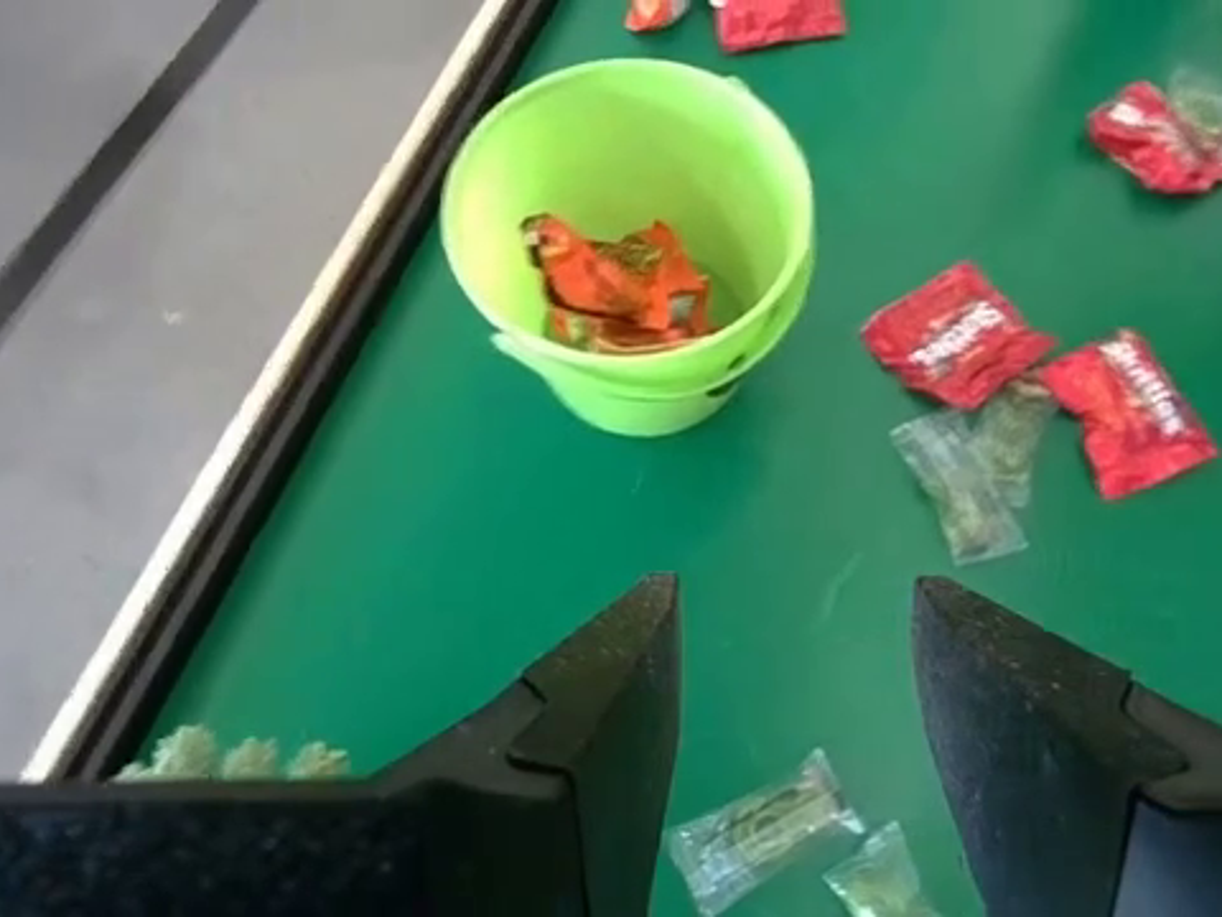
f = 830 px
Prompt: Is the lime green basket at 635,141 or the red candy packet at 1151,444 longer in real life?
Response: lime green basket

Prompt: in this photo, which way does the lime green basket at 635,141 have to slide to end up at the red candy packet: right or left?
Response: right

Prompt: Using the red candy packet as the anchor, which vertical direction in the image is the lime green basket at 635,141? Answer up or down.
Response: up

